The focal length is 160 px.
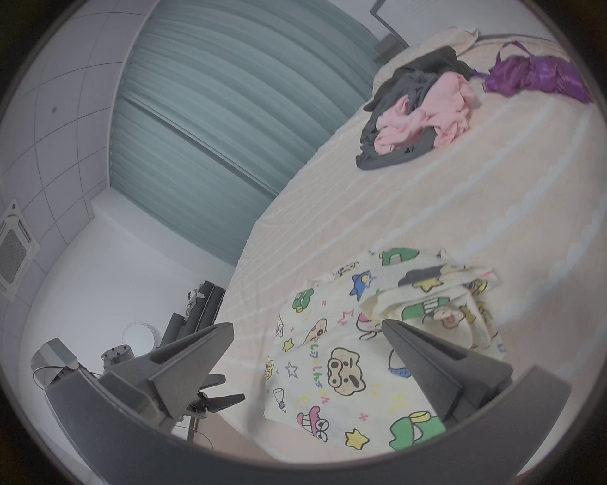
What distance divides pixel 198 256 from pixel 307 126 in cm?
233.1

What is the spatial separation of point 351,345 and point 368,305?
0.04 m

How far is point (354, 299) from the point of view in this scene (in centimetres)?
19.4

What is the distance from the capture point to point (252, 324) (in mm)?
444

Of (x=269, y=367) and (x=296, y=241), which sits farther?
(x=296, y=241)

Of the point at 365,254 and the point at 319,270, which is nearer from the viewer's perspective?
the point at 365,254

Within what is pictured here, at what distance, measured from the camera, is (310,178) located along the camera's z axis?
2.597 feet

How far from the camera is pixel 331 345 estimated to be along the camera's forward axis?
15.3 cm

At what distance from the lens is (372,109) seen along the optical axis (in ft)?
1.30

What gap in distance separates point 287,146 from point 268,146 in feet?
0.59

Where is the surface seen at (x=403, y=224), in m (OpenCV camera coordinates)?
(0.147, -0.027, 0.215)

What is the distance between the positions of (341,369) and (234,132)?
1.76m

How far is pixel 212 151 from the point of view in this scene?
138.7 cm

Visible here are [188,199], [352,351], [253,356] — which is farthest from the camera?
[188,199]

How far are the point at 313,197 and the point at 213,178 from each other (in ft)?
5.01

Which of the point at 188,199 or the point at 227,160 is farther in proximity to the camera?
the point at 188,199

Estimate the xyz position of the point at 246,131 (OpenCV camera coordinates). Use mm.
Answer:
(-520, -1023, 1276)

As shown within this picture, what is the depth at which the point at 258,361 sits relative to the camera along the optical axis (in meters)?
0.32

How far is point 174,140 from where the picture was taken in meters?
1.28

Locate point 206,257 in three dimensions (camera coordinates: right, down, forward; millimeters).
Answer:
(-1540, 224, 2399)

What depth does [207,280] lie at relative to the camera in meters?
2.25

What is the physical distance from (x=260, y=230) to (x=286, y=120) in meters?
0.98

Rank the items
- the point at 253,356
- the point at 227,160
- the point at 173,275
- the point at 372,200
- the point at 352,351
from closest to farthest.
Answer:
the point at 352,351 → the point at 372,200 → the point at 253,356 → the point at 227,160 → the point at 173,275
